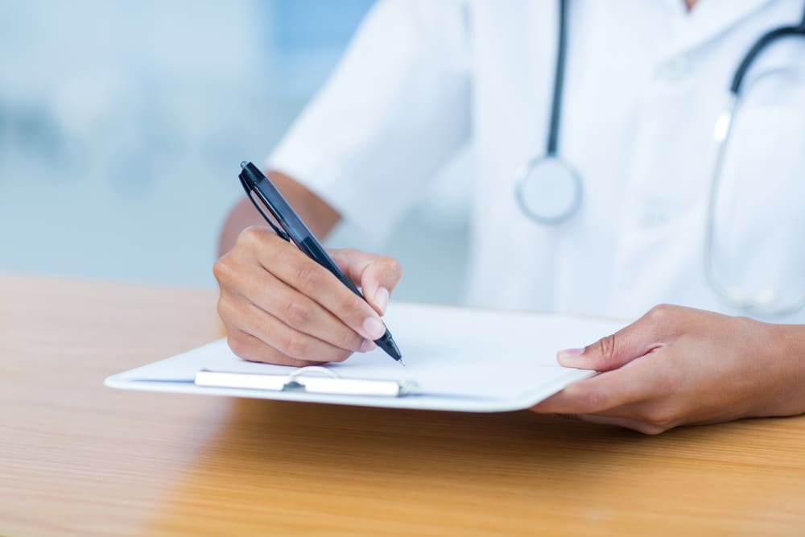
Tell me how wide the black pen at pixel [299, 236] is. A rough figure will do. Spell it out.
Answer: One centimetre.
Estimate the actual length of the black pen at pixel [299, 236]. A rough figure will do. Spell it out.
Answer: Thirteen centimetres.
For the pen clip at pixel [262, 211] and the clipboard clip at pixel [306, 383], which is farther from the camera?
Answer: The pen clip.
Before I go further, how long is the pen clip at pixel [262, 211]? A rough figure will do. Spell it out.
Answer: Four centimetres.
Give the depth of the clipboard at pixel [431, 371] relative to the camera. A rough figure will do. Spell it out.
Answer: Sixty-two centimetres.
